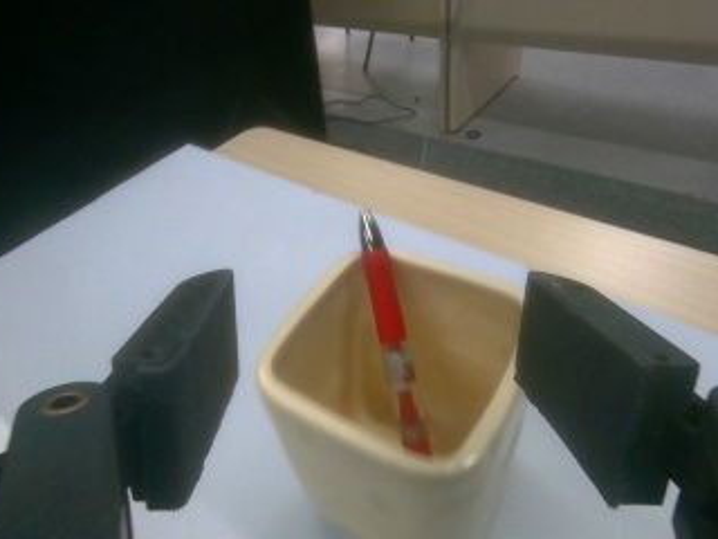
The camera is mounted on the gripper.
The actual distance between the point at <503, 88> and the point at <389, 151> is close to 0.6 m.
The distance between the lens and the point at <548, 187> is 1.5 m.
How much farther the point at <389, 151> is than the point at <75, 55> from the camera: 1.0 m.
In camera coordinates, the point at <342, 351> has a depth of 0.2 m.
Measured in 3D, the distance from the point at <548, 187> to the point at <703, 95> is 0.8 m.
